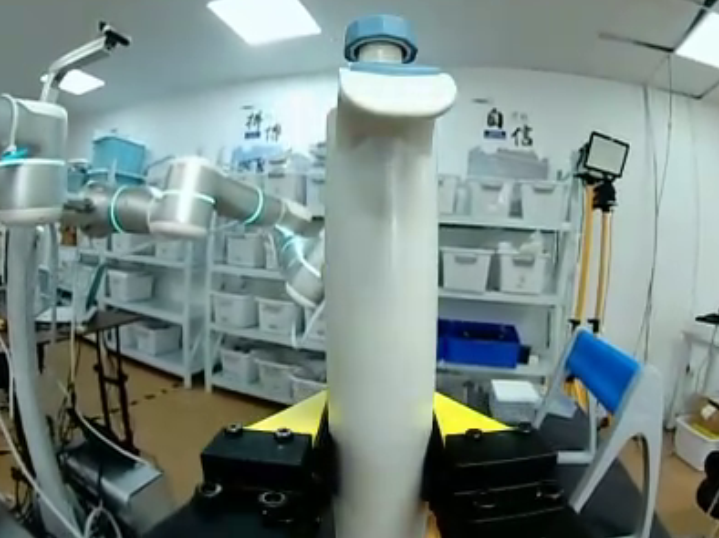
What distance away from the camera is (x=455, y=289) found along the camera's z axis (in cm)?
208.7

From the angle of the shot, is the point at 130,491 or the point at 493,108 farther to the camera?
the point at 493,108

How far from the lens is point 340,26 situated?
2236mm

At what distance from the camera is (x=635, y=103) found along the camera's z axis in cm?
222.0

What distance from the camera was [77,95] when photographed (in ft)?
10.280

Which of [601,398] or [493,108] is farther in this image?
[493,108]

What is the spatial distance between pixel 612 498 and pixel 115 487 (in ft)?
4.346

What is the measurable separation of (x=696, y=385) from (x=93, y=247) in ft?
17.808

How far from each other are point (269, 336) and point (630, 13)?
120.65 inches

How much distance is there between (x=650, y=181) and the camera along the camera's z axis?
7.289 feet

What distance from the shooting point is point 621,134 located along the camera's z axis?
7.469 feet

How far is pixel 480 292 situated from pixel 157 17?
2.804 metres

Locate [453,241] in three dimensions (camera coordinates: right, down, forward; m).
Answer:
(0.624, -0.182, 2.510)

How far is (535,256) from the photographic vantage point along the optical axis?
1.917 meters

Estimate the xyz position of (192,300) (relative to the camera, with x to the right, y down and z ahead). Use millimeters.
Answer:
(-1399, 264, 3008)

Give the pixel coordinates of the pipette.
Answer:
(378, 289)

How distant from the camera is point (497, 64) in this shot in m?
2.475

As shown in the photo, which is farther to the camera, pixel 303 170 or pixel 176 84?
pixel 176 84
